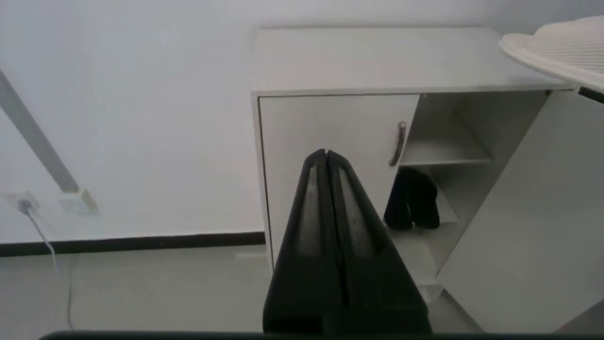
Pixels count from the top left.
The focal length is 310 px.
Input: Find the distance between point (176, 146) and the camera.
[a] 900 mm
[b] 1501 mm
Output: a
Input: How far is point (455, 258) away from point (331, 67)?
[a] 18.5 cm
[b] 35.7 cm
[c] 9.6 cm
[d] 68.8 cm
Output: d
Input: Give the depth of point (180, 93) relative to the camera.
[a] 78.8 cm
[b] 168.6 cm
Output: a
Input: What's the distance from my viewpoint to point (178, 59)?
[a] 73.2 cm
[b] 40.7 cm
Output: a
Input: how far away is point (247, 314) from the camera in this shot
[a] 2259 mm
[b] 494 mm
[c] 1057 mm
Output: c
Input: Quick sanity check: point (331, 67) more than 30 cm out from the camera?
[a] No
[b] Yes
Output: b
